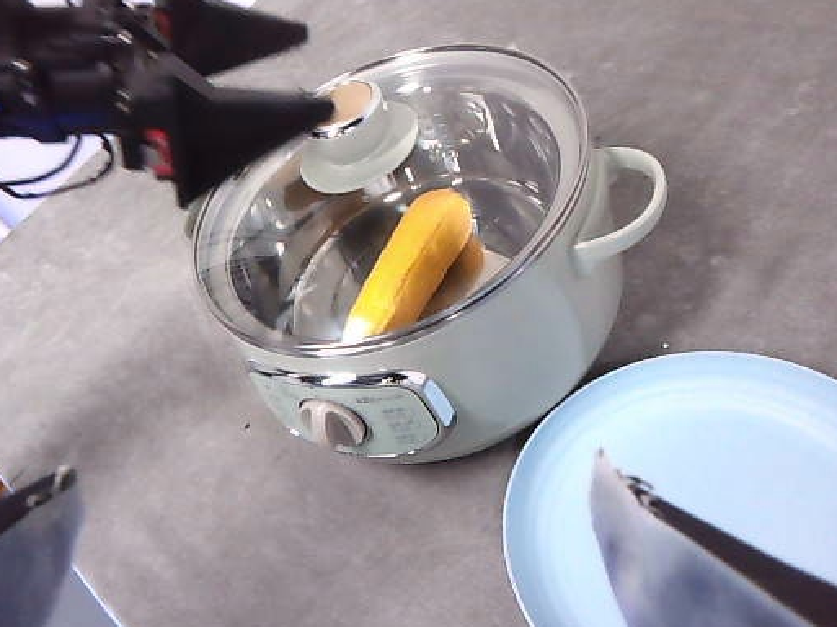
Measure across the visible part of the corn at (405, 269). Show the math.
Physical size: about 4.1 cm
Opposite edges: (381, 254), (436, 288)
Size in the image = sqrt((436 - 381)^2 + (288 - 254)^2) = 65 px
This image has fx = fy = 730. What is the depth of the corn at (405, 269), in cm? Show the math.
Depth = focal length * physical size / size in the image = 730 * 4.1 / 65 = 46.0 cm
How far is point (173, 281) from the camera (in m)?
0.678
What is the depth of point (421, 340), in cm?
35.7
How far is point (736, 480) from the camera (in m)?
0.382
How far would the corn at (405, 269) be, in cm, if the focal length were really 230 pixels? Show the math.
Depth = focal length * physical size / size in the image = 230 * 4.1 / 65 = 14.5 cm
